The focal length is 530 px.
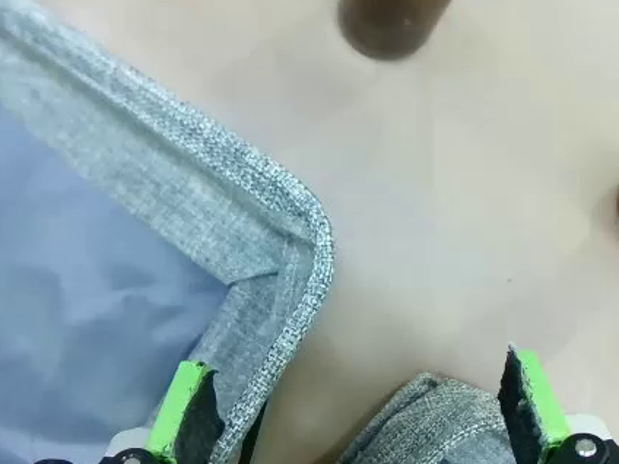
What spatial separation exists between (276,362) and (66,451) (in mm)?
154

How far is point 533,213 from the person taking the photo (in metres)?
0.275

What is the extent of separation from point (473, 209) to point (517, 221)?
0.088 ft

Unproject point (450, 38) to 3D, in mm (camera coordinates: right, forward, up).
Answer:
(80, 284, 112)

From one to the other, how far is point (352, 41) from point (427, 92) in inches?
1.95

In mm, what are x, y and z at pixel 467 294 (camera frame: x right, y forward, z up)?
(82, 267, -33)

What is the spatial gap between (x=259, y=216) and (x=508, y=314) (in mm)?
142

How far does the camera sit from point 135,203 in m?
0.248

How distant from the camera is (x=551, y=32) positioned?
291mm

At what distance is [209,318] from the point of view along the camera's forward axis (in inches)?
9.69

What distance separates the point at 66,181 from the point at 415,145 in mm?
182

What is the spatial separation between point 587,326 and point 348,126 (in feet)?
0.578

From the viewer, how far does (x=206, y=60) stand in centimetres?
27.1

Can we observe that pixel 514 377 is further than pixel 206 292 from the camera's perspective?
No

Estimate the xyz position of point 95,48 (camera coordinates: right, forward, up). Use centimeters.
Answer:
(-7.9, 17.6, 6.7)

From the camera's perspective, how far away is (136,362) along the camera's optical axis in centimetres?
24.1

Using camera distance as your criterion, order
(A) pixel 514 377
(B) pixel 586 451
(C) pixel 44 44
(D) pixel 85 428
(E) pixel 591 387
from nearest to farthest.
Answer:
1. (B) pixel 586 451
2. (A) pixel 514 377
3. (C) pixel 44 44
4. (D) pixel 85 428
5. (E) pixel 591 387

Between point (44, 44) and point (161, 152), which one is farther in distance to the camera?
point (161, 152)

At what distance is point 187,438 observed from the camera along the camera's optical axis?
10.9cm

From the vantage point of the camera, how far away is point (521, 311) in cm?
26.8

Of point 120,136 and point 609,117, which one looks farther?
point 609,117

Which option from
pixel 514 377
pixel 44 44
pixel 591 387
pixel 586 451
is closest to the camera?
pixel 586 451

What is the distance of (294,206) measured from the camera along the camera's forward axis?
6.70 inches
